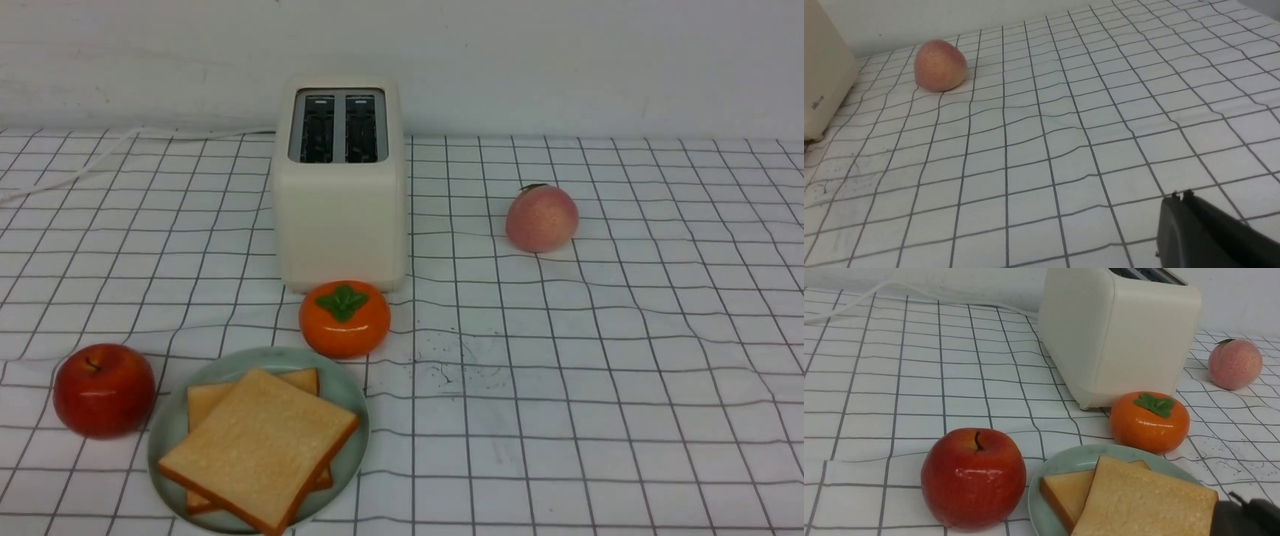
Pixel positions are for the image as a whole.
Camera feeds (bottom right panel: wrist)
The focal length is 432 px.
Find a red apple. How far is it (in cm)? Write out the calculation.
Location: (973, 478)
Opposite edges: (920, 479), (1026, 479)
Size in pixels = 1026 − 920 = 106 px
Physical size ≈ 7.8 cm
Distance from the camera = focal length × physical size ÷ size in pixels = 432 × 7.8 ÷ 106 = 31.8 cm
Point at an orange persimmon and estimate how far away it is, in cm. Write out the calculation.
Location: (1149, 421)
Opposite edges: (1111, 409), (1188, 432)
Size in pixels = √((1188 − 1111)² + (432 − 409)²) = 80 px
Physical size ≈ 8.7 cm
Distance from the camera = focal length × physical size ÷ size in pixels = 432 × 8.7 ÷ 80 = 47.0 cm
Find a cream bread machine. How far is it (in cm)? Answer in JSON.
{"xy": [1118, 330], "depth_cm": 44.9}
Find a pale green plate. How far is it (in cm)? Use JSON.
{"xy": [1051, 469], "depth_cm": 41.1}
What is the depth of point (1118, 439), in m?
0.474
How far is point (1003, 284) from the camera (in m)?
0.759
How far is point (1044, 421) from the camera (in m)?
0.499
